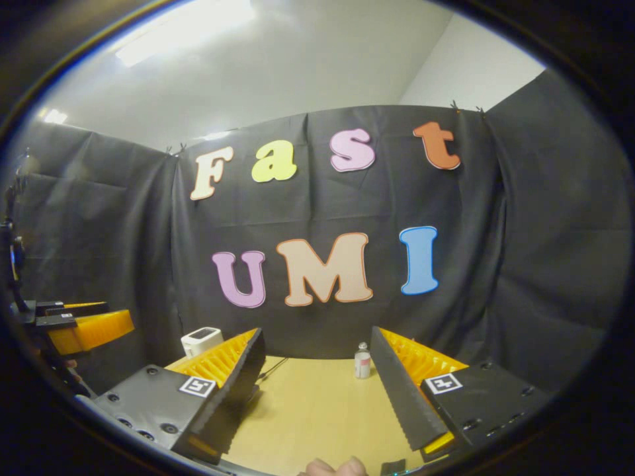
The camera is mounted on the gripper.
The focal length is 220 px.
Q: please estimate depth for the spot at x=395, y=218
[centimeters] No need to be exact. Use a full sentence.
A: Along the camera's viewing axis, the spot at x=395, y=218 is 82cm out.
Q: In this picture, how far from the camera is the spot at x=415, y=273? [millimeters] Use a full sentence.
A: The spot at x=415, y=273 has a depth from the camera of 797mm.
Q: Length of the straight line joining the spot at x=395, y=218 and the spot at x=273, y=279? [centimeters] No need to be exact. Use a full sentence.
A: The actual distance between the spot at x=395, y=218 and the spot at x=273, y=279 is close to 59cm.
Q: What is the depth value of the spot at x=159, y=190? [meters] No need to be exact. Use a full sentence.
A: The camera sees the spot at x=159, y=190 at a depth of 0.95m.
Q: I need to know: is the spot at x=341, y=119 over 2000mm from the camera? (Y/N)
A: N
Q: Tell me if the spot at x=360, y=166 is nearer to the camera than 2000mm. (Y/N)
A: Y
